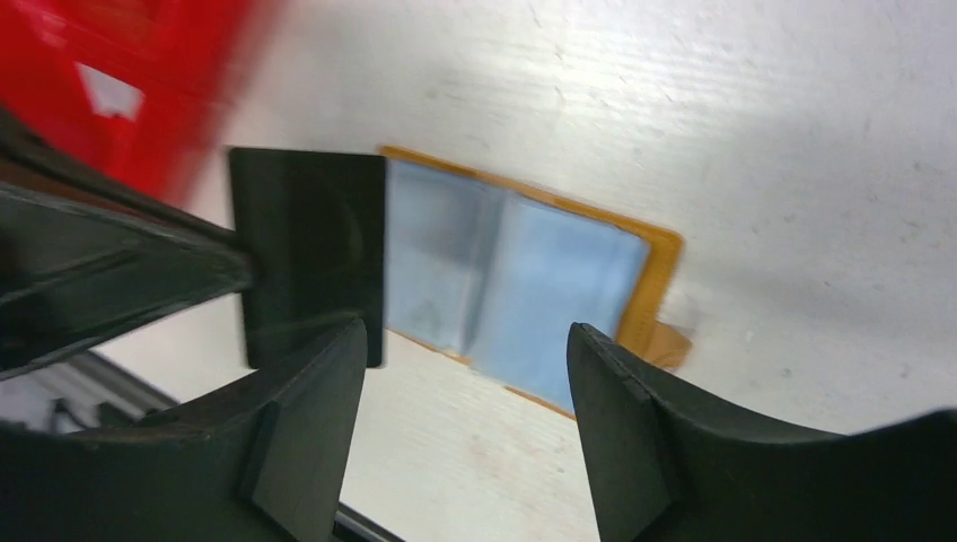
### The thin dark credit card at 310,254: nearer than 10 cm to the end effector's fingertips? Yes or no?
yes

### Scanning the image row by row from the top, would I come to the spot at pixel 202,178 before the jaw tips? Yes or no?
yes

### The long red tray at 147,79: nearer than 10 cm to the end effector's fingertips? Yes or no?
no

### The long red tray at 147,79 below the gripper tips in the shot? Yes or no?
no

